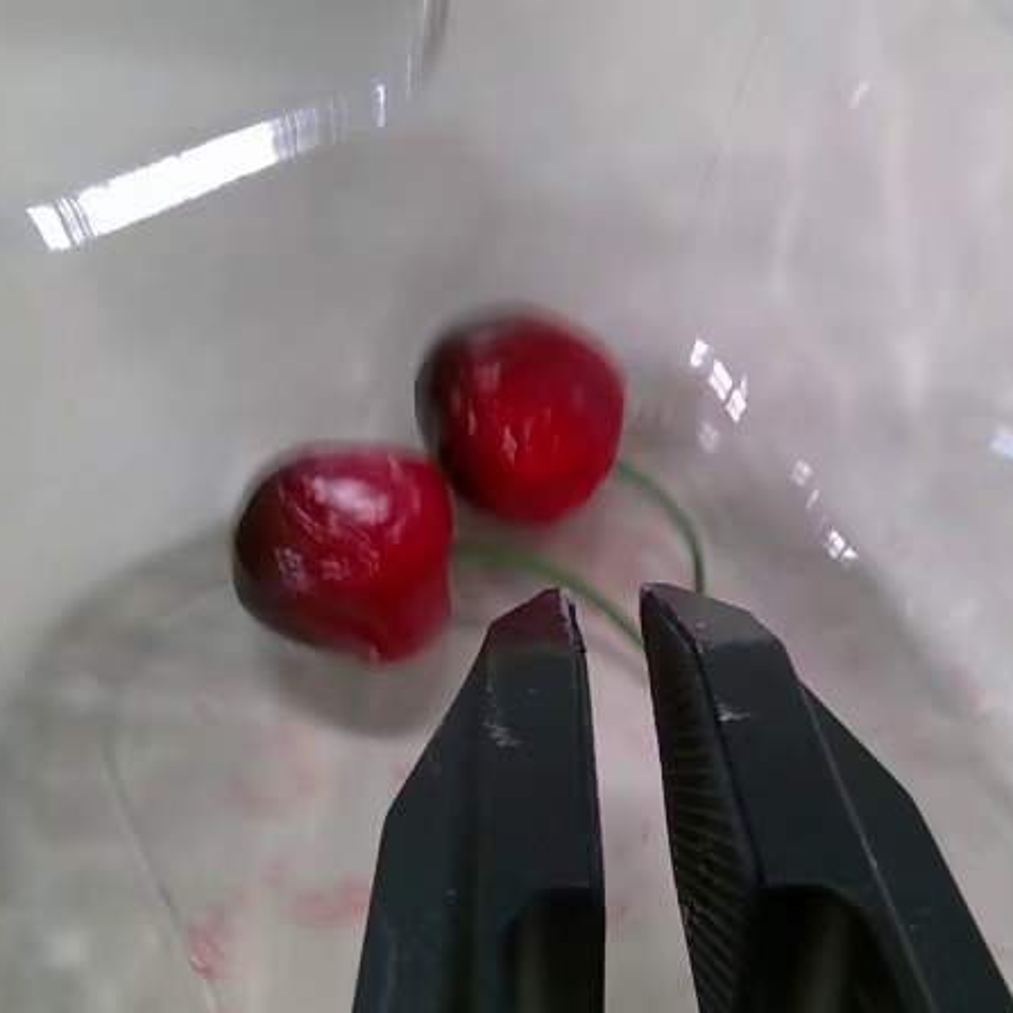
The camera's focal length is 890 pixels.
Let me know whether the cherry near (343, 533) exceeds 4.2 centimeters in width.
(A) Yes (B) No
B

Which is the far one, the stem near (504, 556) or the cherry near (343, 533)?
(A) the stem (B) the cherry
A

